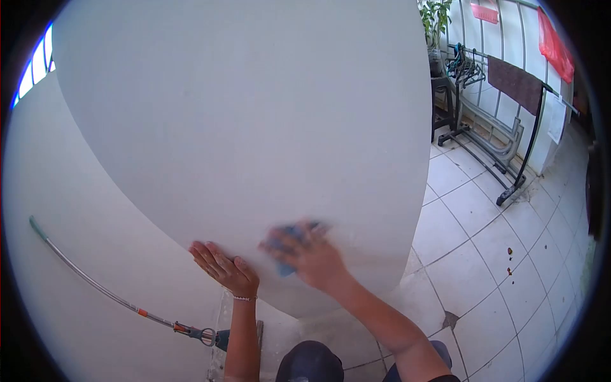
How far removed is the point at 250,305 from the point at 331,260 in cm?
20.4

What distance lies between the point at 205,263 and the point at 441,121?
5.275 ft

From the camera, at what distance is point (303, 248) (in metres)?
0.312

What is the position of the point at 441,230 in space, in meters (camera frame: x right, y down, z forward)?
(0.690, 0.200, 0.784)

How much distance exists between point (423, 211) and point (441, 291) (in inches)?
17.93

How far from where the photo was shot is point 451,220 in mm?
791

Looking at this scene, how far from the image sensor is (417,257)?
2.453ft

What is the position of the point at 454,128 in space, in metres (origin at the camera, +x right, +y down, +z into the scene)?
(1.265, -0.524, 1.211)

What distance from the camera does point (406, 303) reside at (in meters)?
0.627

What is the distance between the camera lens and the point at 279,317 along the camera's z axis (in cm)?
83.7

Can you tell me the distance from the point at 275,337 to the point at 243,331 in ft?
2.034

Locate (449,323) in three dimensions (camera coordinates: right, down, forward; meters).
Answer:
(0.581, 0.526, 0.472)

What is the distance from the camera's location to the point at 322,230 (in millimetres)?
303

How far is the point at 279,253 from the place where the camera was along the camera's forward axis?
1.024 feet

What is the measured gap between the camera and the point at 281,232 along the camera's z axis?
29.8 centimetres

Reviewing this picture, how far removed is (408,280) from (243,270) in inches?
28.18

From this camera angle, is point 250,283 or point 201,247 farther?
point 250,283

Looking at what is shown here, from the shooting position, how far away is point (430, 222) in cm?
83.9

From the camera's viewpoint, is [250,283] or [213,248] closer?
[213,248]

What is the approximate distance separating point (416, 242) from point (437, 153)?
0.748 metres
